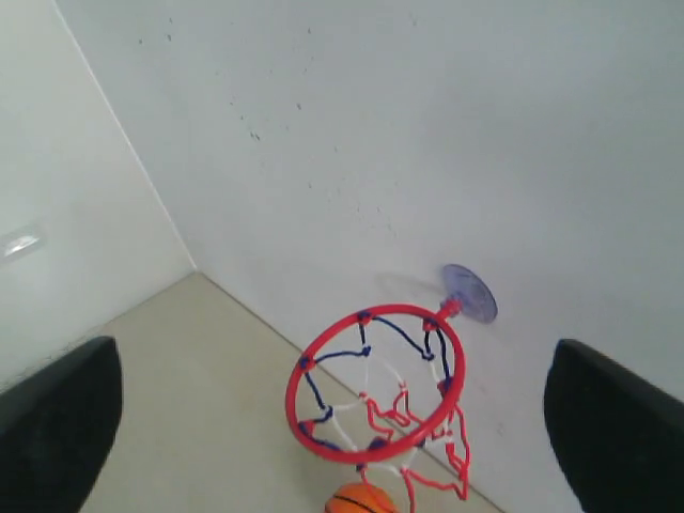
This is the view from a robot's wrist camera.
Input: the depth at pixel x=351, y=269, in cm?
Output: 42.2 centimeters
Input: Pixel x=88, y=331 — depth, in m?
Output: 0.931 meters
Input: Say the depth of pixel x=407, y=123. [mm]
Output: 271 millimeters
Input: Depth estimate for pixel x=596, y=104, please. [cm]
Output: 18.4 centimeters
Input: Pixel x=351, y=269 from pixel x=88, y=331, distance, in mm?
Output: 695 millimeters
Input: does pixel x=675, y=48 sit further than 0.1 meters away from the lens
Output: Yes
